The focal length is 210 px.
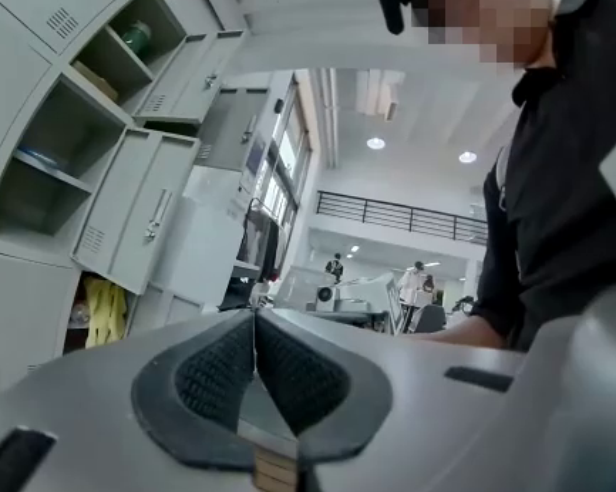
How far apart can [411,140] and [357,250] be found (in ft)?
10.838

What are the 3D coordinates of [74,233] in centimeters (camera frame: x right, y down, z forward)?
(-67.9, -0.7, 40.4)

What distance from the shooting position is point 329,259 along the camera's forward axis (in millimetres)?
6571

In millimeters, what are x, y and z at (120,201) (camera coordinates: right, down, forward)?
(-478, -103, 409)

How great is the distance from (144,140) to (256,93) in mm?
565

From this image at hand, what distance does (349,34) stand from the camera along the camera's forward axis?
3.828 feet

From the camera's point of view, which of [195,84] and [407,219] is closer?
[195,84]

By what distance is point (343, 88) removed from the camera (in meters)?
3.806

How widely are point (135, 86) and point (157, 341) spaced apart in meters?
0.927

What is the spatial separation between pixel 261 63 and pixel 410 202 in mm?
5565

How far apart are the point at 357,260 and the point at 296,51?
576.5 centimetres

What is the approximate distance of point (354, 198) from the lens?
19.993 ft

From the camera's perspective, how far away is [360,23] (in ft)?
3.807

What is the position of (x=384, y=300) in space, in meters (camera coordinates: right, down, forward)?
(0.078, 0.056, 0.222)

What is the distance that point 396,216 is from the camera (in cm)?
597.5

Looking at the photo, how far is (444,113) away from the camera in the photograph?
12.485ft

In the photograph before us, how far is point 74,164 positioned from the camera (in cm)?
46.1

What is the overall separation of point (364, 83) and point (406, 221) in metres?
3.731

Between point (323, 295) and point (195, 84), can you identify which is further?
point (195, 84)

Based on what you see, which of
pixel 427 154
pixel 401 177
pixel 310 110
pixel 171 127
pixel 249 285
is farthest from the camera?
pixel 401 177

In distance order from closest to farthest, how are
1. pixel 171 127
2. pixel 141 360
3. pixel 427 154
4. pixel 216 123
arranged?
1. pixel 141 360
2. pixel 171 127
3. pixel 216 123
4. pixel 427 154

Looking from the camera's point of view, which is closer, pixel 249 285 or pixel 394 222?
pixel 249 285

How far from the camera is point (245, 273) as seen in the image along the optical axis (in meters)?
1.938
